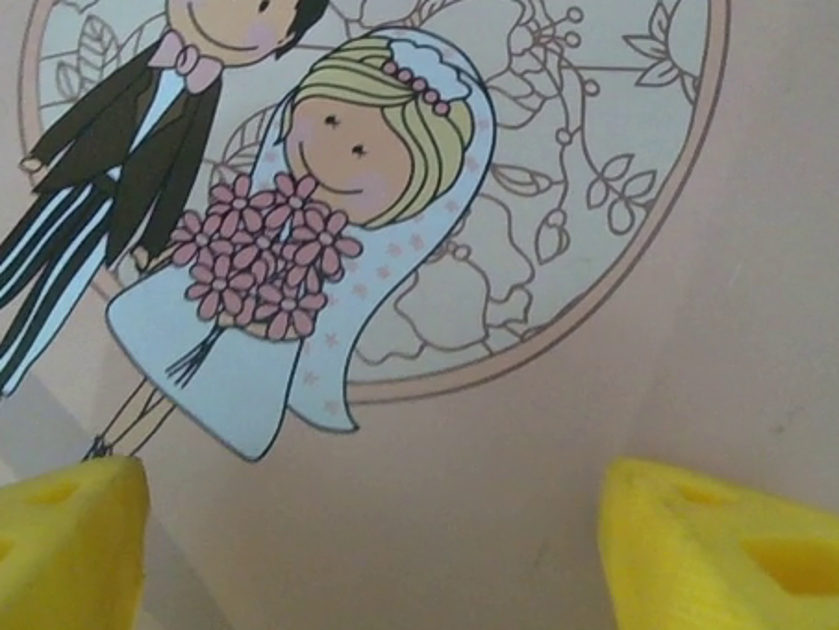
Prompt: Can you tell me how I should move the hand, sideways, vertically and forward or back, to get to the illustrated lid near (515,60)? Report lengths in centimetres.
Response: right 2.1cm, then up 4.6cm, then forward 4.2cm

